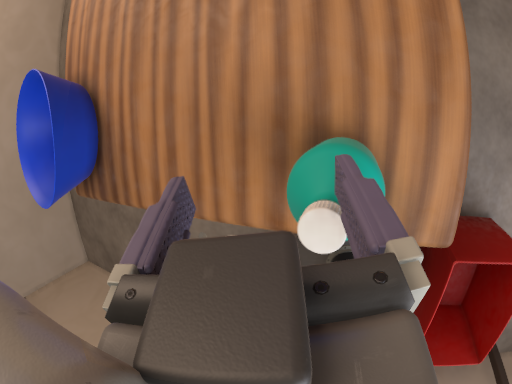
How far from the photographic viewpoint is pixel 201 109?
371mm

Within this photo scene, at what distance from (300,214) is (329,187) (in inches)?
1.63

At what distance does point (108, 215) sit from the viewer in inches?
77.41

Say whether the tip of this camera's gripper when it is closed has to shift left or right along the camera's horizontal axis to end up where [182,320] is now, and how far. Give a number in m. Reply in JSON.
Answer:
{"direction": "left", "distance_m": 0.016}

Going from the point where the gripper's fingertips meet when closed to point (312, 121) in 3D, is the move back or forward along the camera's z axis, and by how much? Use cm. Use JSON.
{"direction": "forward", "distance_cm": 15.4}

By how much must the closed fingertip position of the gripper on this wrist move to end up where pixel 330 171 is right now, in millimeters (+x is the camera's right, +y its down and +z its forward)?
(58, -11, 40)

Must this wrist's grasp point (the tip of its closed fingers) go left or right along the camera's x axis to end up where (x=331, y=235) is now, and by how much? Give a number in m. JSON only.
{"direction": "right", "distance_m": 0.046}

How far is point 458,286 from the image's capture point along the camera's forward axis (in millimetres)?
976

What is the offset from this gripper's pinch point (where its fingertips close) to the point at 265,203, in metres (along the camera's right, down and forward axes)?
(0.011, 0.022, 0.214)

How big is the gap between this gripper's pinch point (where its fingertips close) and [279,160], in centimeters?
19.3

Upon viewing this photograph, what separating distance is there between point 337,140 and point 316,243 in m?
0.13

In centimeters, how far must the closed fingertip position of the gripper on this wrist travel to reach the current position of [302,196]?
6.2

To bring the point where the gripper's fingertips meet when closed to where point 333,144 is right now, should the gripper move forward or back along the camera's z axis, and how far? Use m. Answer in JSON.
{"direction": "forward", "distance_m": 0.062}

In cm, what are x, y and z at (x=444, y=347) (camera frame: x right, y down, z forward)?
(87.5, 72.2, 76.4)

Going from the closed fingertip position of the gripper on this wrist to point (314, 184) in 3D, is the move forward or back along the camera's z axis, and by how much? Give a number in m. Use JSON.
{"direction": "forward", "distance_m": 0.040}

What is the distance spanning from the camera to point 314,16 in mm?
268

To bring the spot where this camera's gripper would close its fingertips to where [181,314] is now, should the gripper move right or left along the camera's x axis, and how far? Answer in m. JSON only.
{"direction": "left", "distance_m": 0.017}

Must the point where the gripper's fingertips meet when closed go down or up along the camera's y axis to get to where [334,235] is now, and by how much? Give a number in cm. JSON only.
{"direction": "down", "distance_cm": 3.4}

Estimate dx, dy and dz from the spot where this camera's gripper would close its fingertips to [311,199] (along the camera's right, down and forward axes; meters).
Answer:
(0.041, 0.011, 0.035)
